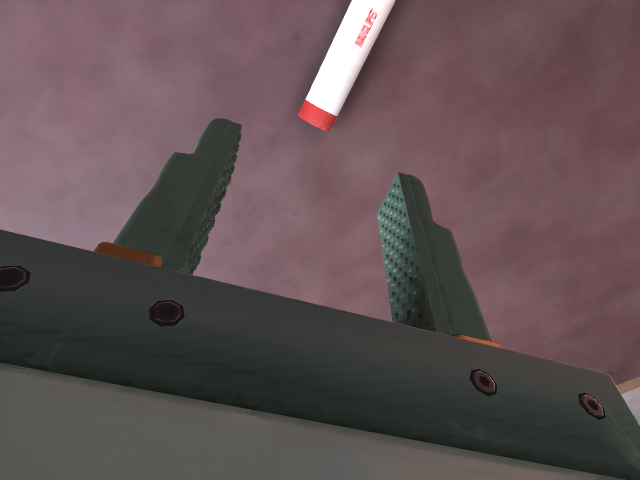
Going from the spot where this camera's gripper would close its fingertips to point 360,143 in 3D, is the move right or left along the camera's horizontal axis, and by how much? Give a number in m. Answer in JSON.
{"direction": "right", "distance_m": 0.023}

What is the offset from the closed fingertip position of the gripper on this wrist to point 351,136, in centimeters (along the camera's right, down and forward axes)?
(1.8, -2.8, 6.0)

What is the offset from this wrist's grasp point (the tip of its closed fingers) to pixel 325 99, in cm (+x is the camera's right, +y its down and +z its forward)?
(0.5, -3.9, 3.6)

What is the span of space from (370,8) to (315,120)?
5.1 cm

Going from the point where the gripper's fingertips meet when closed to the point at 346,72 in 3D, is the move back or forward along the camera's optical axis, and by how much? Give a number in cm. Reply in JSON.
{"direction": "forward", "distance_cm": 3.2}

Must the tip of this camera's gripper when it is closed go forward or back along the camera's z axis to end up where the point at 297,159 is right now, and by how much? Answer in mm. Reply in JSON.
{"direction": "forward", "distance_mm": 63}

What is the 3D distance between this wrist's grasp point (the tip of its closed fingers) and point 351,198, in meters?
0.076

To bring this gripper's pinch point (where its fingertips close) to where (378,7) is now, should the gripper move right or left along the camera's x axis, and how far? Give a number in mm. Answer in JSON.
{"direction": "right", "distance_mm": 27}

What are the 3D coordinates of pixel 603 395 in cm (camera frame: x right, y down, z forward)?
(5.0, 2.8, 7.3)

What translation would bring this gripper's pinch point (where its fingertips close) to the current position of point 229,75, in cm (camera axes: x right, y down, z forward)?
(-4.1, -5.3, 4.4)

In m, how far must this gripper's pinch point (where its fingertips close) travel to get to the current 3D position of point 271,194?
0.073

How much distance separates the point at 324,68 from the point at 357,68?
0.015m

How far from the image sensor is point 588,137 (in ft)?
0.729

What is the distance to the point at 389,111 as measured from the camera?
0.208 metres

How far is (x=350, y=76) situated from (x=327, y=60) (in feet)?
0.041

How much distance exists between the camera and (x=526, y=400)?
0.219 ft

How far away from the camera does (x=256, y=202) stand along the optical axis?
0.221 meters

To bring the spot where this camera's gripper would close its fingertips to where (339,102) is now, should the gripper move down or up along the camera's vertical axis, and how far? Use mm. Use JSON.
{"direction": "up", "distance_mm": 38}

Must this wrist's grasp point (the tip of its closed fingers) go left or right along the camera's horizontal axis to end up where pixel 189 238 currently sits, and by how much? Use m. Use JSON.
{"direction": "left", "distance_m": 0.026}

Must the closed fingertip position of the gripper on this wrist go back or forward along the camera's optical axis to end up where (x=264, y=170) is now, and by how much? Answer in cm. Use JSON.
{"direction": "forward", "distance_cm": 6.3}
